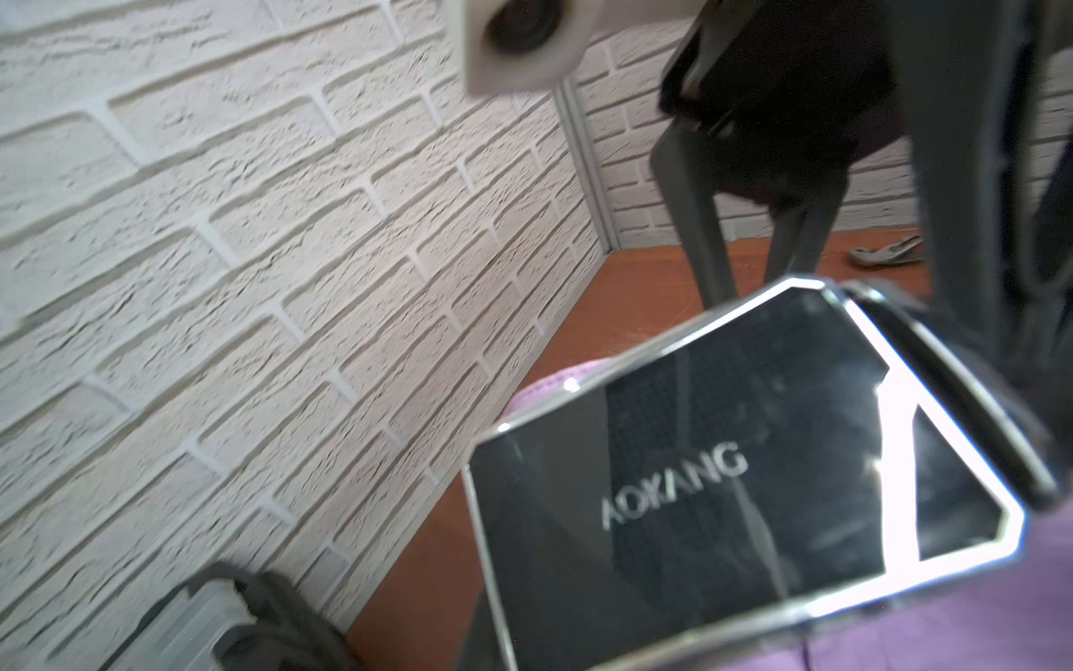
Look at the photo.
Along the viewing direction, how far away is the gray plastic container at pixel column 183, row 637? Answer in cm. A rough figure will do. ~28 centimetres
